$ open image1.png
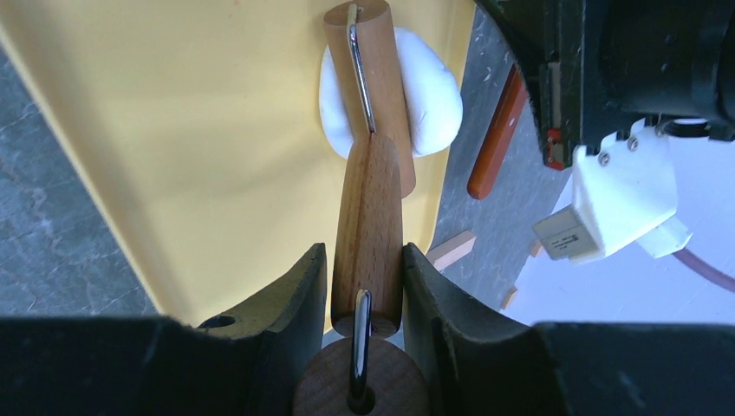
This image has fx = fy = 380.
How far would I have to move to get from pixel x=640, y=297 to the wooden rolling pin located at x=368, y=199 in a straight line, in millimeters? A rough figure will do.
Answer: around 682 millimetres
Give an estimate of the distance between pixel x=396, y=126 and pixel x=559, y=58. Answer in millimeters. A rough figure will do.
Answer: around 74 millimetres
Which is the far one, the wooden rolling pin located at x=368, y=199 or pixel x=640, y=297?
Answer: pixel x=640, y=297
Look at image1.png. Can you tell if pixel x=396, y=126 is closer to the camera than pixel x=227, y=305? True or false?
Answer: true
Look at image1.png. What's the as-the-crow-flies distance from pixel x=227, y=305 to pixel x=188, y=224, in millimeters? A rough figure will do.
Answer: around 72 millimetres
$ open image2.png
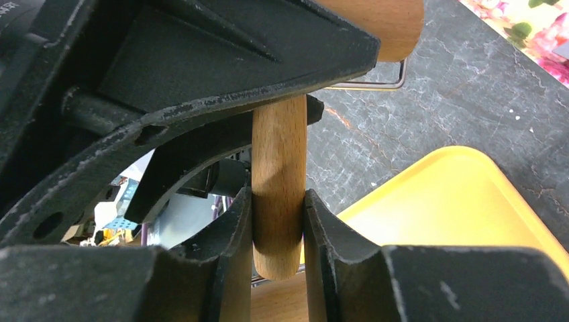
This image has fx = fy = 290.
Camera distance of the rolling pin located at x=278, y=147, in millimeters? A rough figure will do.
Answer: around 120 millimetres
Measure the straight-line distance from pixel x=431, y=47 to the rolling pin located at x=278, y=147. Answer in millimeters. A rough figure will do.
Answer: around 248 millimetres
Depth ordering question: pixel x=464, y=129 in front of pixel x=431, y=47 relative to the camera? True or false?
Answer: true
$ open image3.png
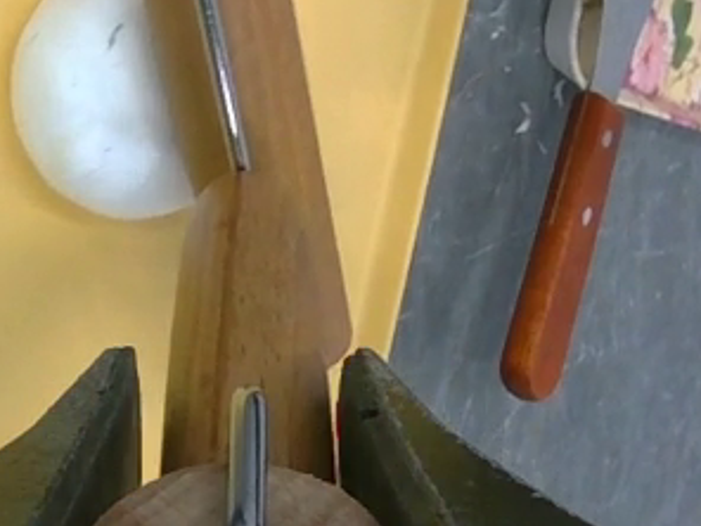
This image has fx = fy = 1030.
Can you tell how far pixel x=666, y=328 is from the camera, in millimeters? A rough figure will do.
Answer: around 537 millimetres
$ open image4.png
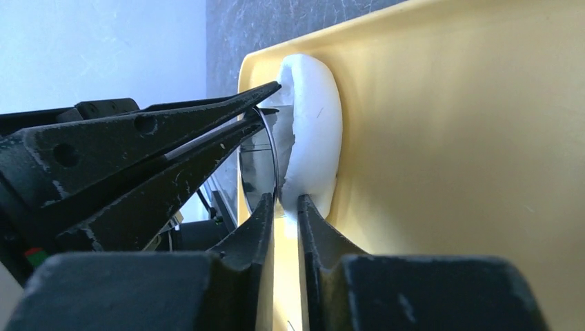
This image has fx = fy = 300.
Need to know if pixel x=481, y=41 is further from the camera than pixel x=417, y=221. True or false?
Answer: false
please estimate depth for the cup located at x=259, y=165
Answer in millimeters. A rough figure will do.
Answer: around 185 millimetres
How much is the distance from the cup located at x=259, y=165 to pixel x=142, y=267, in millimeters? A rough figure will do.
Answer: around 152 millimetres
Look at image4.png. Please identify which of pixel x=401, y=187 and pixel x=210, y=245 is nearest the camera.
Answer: pixel x=401, y=187
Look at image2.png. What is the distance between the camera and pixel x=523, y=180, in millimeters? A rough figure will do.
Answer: around 207 millimetres
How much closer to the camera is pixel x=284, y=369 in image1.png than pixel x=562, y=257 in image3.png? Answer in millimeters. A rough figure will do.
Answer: 308 millimetres
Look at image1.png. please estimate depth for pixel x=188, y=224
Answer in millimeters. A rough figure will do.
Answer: around 186 millimetres
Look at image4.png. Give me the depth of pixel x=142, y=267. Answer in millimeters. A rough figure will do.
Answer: around 34 millimetres
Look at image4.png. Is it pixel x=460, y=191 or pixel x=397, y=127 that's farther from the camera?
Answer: pixel x=397, y=127
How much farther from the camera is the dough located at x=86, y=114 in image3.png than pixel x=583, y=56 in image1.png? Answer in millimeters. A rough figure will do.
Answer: 76 millimetres
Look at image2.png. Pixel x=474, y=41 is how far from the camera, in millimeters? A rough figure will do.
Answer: around 255 millimetres
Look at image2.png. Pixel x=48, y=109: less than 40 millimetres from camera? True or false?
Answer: false
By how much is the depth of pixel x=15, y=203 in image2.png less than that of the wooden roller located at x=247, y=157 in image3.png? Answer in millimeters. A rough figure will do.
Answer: 113 millimetres
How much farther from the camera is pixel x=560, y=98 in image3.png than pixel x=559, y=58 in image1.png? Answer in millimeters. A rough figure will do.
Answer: 258 millimetres
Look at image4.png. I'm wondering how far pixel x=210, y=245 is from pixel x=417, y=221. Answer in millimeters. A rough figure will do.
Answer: around 329 millimetres
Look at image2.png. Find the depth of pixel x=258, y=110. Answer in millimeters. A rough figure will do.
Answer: around 119 millimetres
